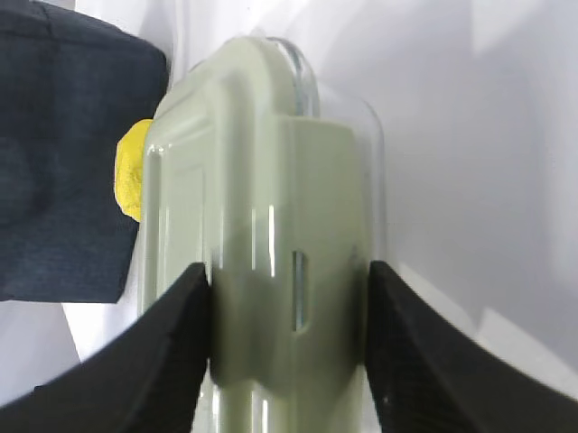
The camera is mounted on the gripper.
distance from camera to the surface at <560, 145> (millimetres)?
113mm

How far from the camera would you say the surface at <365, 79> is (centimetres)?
17.0cm

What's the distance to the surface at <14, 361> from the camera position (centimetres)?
122.1cm

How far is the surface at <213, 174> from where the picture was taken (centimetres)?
12.1cm

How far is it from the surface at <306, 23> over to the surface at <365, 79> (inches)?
2.0in

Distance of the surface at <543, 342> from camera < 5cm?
Nope

